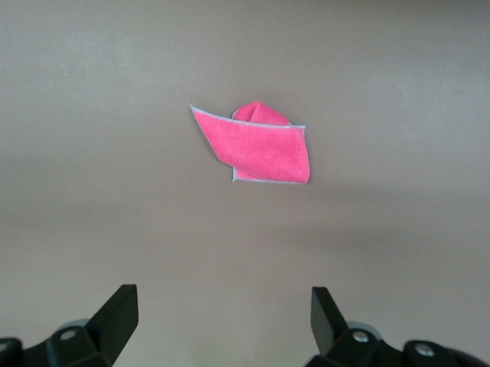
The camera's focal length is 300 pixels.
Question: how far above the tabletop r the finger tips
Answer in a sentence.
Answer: I'd estimate 39.1 cm.

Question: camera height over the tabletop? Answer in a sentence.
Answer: The camera is at 53.8 cm.

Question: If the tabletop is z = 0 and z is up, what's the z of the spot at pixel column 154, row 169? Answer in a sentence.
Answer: Its height is 0.0 cm.

